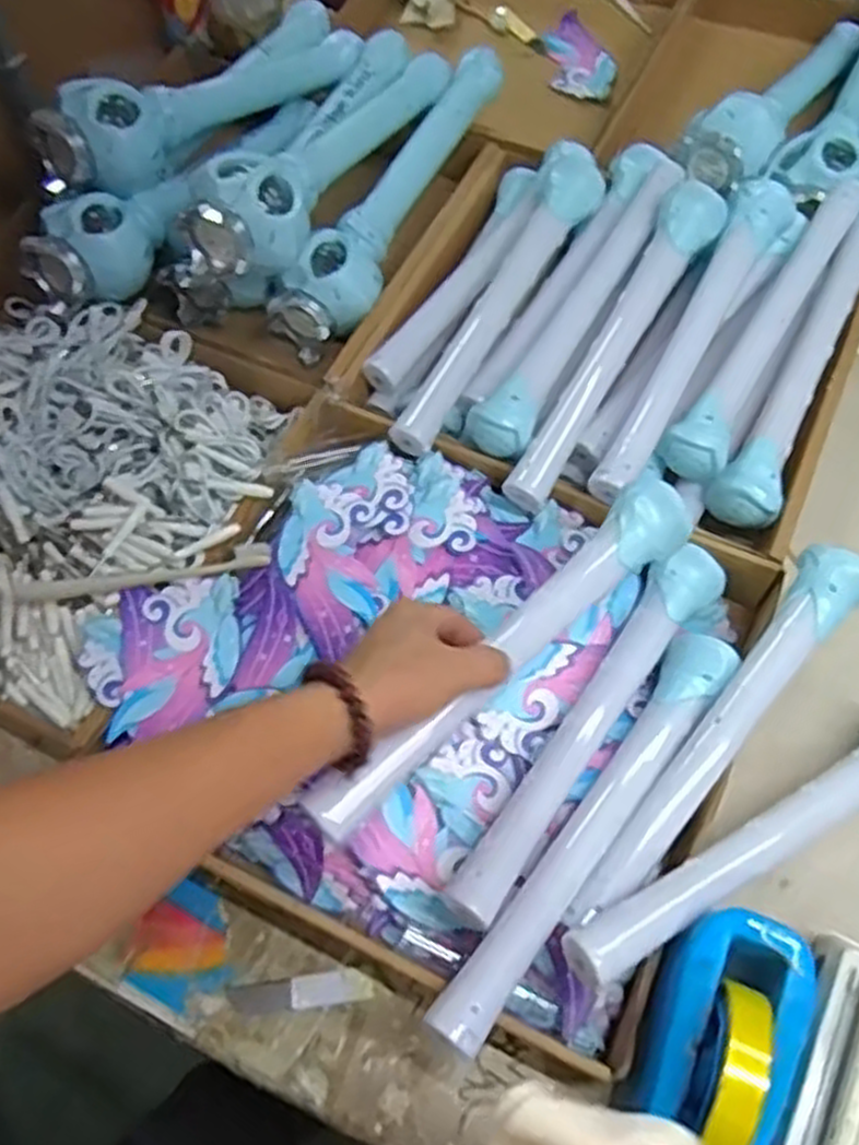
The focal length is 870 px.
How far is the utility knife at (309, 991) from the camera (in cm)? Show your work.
Edges: (231, 1006), (372, 981)
Actual size parallel to the image plane ≈ 9.2 cm
Size in the image = sqrt((372 - 231)^2 + (1006 - 981)^2) = 143 px
Depth = focal length * actual size / size in the image = 870 * 9.2 / 143 = 56.0 cm
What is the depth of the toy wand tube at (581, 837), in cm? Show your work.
Edges: (716, 638), (443, 1039)
Actual size parallel to the image plane ≈ 29.9 cm
Size in the image = sqrt((716 - 443)^2 + (1039 - 638)^2) = 485 px
Depth = focal length * actual size / size in the image = 870 * 29.9 / 485 = 53.6 cm
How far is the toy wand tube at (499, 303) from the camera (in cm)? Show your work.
Edges: (592, 158), (397, 449)
Actual size parallel to the image plane ≈ 29.3 cm
Size in the image = sqrt((592 - 397)^2 + (449 - 158)^2) = 350 px
Depth = focal length * actual size / size in the image = 870 * 29.3 / 350 = 72.8 cm
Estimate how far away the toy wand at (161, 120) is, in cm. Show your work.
Edges: (32, 118), (355, 57)
Actual size parallel to the image plane ≈ 31.3 cm
Size in the image = sqrt((355 - 32)^2 + (118 - 57)^2) = 329 px
Depth = focal length * actual size / size in the image = 870 * 31.3 / 329 = 82.8 cm
